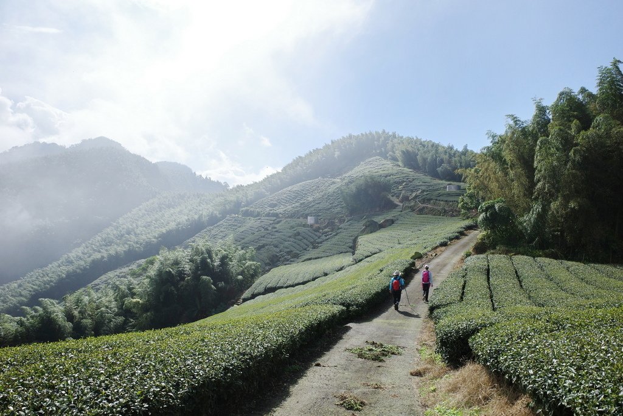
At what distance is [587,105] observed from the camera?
2630 centimetres

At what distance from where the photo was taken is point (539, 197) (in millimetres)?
26688

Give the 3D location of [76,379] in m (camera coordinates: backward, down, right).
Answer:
(-5.79, 3.08, -4.23)

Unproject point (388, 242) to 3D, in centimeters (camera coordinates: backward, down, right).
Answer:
(-5775, 622, 1380)

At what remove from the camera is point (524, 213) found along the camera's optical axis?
3070 centimetres

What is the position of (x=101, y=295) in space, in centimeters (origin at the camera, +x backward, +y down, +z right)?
(-6091, 1656, -3974)

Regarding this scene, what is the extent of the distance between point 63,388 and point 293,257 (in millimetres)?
74356

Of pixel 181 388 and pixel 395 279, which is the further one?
pixel 395 279

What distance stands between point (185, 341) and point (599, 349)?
929cm

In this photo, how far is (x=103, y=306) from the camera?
1970 inches

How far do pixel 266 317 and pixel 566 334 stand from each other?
1117 centimetres

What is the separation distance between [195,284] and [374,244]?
31451 mm

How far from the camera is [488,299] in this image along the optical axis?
14.6m

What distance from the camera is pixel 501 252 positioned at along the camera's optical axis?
103ft

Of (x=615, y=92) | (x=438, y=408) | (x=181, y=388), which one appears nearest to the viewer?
(x=181, y=388)

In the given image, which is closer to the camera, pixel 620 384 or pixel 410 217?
pixel 620 384

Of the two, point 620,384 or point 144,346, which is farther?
point 144,346

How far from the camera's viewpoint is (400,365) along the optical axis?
11109mm

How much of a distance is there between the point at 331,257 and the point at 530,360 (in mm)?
61265

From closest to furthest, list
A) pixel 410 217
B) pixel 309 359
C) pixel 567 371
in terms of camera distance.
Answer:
pixel 567 371 → pixel 309 359 → pixel 410 217

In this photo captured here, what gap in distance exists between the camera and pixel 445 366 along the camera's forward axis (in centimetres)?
992

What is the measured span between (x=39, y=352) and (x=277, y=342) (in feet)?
20.6

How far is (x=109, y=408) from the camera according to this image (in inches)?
198
